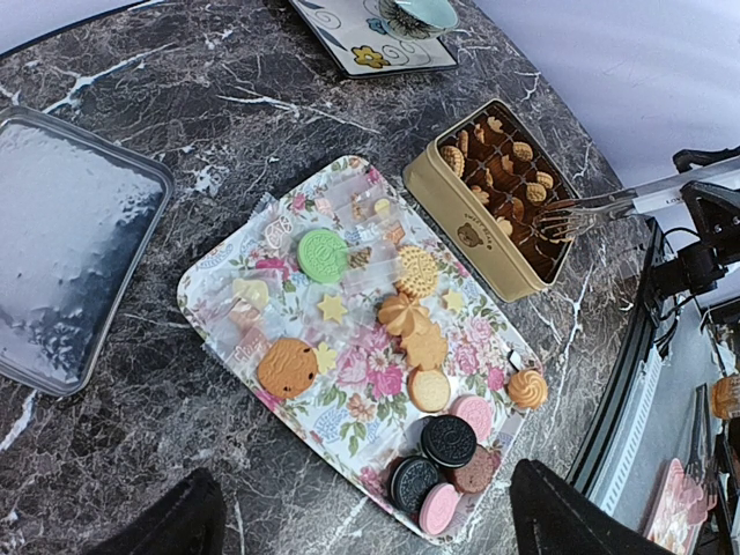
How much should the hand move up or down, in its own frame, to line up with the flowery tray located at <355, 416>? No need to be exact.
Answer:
Down by 12 centimetres
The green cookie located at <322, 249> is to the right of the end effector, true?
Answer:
No
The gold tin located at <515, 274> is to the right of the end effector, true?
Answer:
Yes
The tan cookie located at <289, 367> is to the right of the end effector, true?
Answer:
No
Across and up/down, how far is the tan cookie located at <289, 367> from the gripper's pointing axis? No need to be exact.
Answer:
Left by 5 centimetres / down by 8 centimetres
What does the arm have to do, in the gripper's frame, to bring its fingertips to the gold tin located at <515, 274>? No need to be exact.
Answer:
Right by 15 centimetres / down by 6 centimetres / forward by 27 centimetres
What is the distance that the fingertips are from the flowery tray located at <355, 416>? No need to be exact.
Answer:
20 centimetres
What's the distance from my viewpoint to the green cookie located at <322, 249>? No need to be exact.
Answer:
31 centimetres
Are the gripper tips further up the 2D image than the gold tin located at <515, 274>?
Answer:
No
